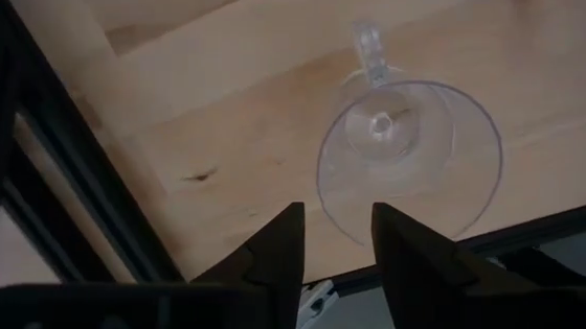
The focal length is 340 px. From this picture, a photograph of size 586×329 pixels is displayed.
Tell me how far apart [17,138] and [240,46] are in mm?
166

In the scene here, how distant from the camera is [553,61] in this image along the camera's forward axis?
19.2cm

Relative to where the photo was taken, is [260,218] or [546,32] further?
[260,218]

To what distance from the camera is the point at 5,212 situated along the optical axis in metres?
0.26

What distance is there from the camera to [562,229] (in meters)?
0.23

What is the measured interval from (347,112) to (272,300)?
0.564 ft

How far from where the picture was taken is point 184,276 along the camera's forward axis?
11.27 inches

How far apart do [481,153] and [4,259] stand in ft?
1.24

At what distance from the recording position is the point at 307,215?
0.25 metres

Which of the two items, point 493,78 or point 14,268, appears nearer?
point 493,78

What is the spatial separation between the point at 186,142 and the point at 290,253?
0.586 feet

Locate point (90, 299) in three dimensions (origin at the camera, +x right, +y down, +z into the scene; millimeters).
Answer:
(-21, 14, 36)

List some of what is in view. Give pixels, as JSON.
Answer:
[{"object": "clear cup", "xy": [408, 158]}]

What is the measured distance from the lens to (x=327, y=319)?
0.29 metres

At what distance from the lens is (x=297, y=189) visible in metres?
0.24

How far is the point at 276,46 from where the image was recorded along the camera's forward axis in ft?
0.67

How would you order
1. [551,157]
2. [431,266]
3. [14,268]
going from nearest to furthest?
[431,266]
[551,157]
[14,268]

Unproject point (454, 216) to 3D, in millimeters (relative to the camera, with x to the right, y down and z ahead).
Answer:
(118, 38, 241)
